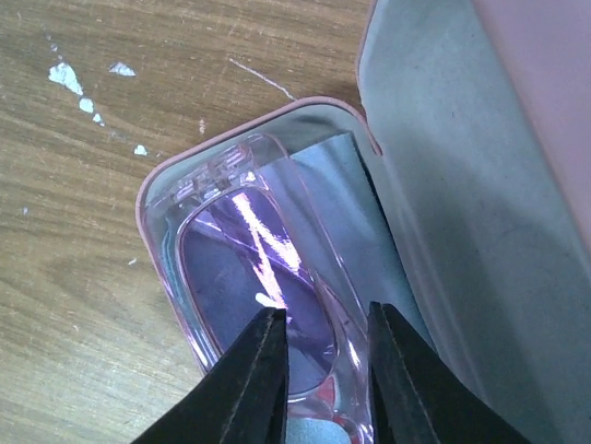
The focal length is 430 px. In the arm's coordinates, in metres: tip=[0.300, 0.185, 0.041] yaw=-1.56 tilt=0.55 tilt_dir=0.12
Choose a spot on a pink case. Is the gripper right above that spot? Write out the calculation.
Pink case: at (540, 44)
Where the gripper would land: (332, 311)
Offset right in the picture ≈ 0.027 m
Offset up in the picture ≈ 0.043 m
Picture right, in the arm's axes = (cos(yaw), sin(yaw)) = (cos(-1.56), sin(-1.56)) = (0.011, -1.000)
Picture up, in the arm's axes = (-sin(yaw), cos(yaw)) = (1.000, 0.011)
Move = offset right × picture right + offset up × picture up = 0.027 × (0.011, -1.000) + 0.043 × (1.000, 0.011) = (0.043, -0.027) m
Target = tip + move = (0.300, 0.185) + (0.043, -0.027) = (0.343, 0.158) m
Distance to move = √(0.043² + (-0.027)²) = 0.051 m
Lined up (within 0.02 m)? 0.051 ≥ 0.02, so no
